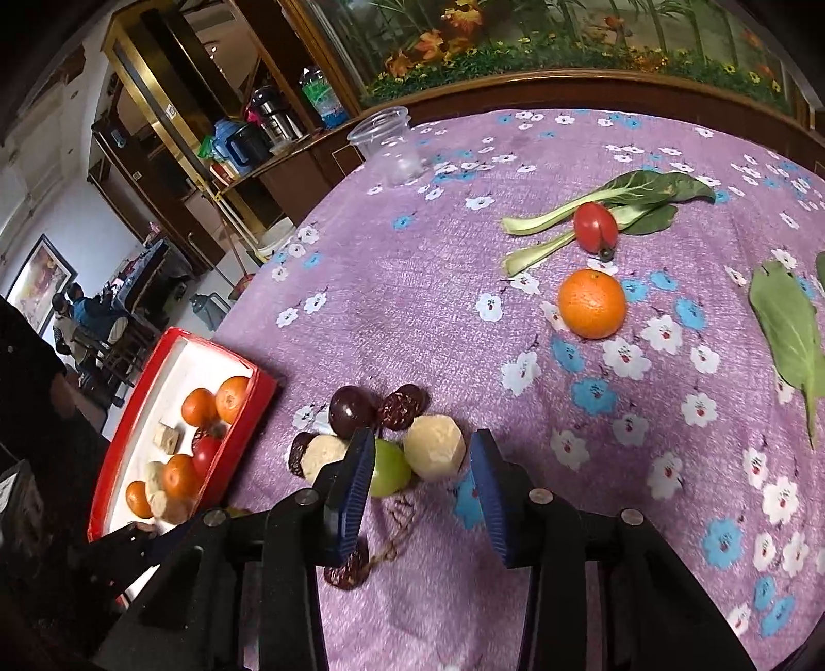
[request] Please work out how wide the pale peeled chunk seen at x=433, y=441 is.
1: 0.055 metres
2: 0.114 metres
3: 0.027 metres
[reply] 3
